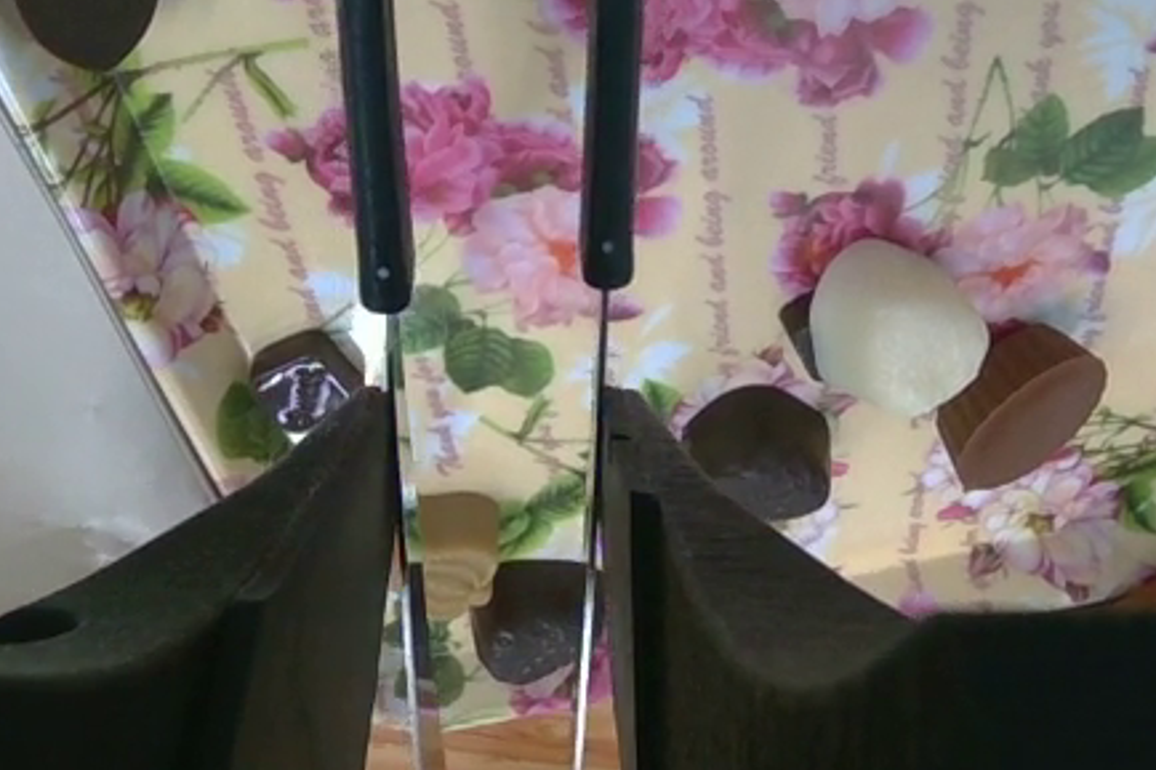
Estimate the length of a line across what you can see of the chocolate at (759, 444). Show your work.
Real size: about 3.1 cm
Edges: (706, 407), (829, 492)
Apparent size = sqrt((829 - 706)^2 + (492 - 407)^2) = 150 px
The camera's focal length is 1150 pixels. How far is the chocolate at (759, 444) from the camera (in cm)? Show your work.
Depth = focal length * real size / apparent size = 1150 * 3.1 / 150 = 23.8 cm
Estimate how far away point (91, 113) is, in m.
0.177
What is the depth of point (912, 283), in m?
0.206
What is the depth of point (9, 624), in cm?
7.4
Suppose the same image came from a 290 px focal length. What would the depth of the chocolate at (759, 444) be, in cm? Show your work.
Depth = focal length * real size / apparent size = 290 * 3.1 / 150 = 6.0 cm
